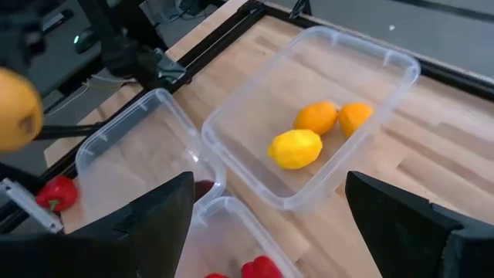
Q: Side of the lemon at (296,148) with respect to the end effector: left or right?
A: Right
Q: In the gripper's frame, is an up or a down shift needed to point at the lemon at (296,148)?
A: Down
